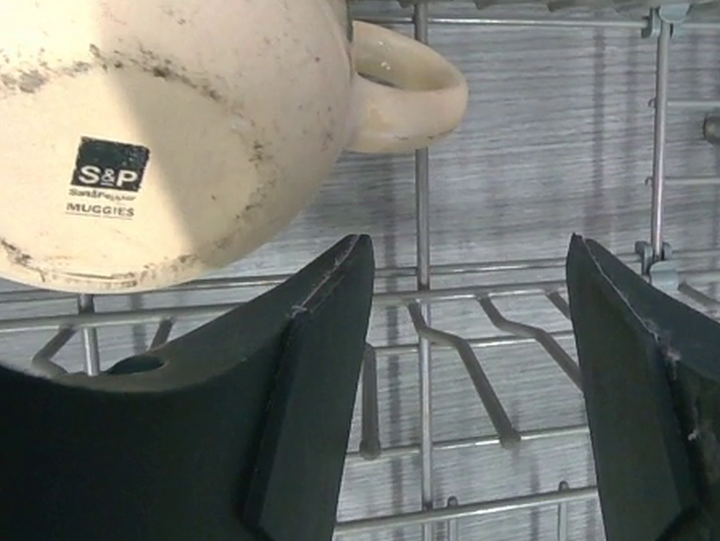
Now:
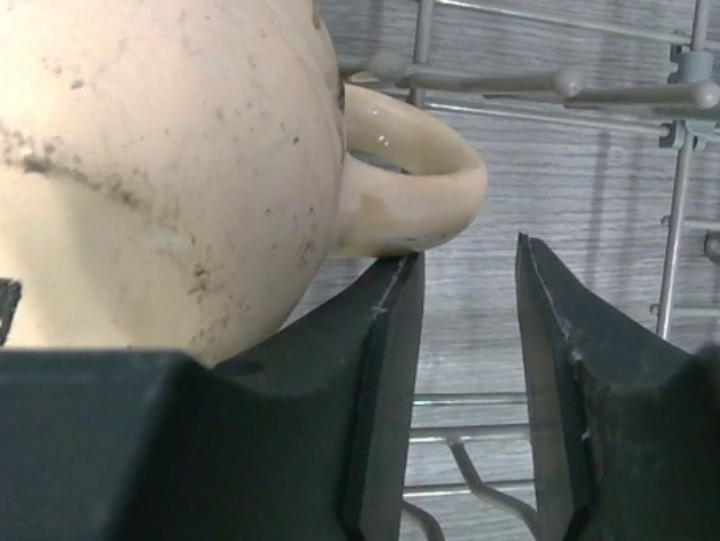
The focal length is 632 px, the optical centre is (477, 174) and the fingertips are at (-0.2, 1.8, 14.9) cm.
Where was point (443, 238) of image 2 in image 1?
[431, 139]
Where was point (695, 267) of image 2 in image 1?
[696, 150]
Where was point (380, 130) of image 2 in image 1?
[383, 58]
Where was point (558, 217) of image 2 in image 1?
[564, 114]
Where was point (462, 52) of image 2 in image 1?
out of view
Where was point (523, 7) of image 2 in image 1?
out of view
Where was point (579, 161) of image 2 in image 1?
[578, 62]
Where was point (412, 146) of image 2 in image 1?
[408, 69]
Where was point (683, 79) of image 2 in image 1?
out of view
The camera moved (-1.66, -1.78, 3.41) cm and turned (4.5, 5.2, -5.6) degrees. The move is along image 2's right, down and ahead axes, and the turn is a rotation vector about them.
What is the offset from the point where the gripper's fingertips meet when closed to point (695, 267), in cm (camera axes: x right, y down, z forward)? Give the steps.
In image 1: (696, 150)
Lens distortion: small
With the camera's turn undone = (696, 150) rotated by (-4.5, -5.2, 5.6) degrees = (633, 218)
Disparity in x = 633 - 695 = -62 px
Pixels from centre = 633 - 477 = 156 px
Depth = (focal length * move right - pixels from centre * move ahead) / disparity = (632 * (-1.66) - 156 * 3.41) / (-62) = (-1049.12 - 531.96) / (-62) = -1581.08 / (-62) = 25.5 cm
Right of the camera = (x - centre x) * depth / focal length = (695 - 477) * 25.5 / 632 = 8.8 cm
Down from the camera = (y - centre y) * depth / focal length = (267 - 174) * 25.5 / 632 = 3.8 cm
Offset = (right, down, depth) - fingertips = (8.8, 3.8, 25.5) - (-0.2, 1.8, 14.9) = (9.0, 2.0, 10.6) cm
Would the fingertips close on that exact spot? no
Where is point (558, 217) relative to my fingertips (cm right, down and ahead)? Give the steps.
In image 1: (564, 114)
Lens distortion: small
With the camera's turn undone = (564, 114) rotated by (-4.5, -5.2, 5.6) degrees = (509, 170)
Disparity in x = 509 - 558 = -49 px
Pixels from centre = 509 - 477 = 32 px
Depth = (focal length * move right - pixels from centre * move ahead) / disparity = (632 * (-1.66) - 32 * 3.41) / (-49) = (-1049.12 - 109.12) / (-49) = -1158.24 / (-49) = 23.6 cm
Right of the camera = (x - centre x) * depth / focal length = (558 - 477) * 23.6 / 632 = 3.0 cm
Down from the camera = (y - centre y) * depth / focal length = (217 - 174) * 23.6 / 632 = 1.6 cm
Offset = (right, down, depth) - fingertips = (3.0, 1.6, 23.6) - (-0.2, 1.8, 14.9) = (3.2, -0.2, 8.7) cm
Would the fingertips close on that exact spot? no
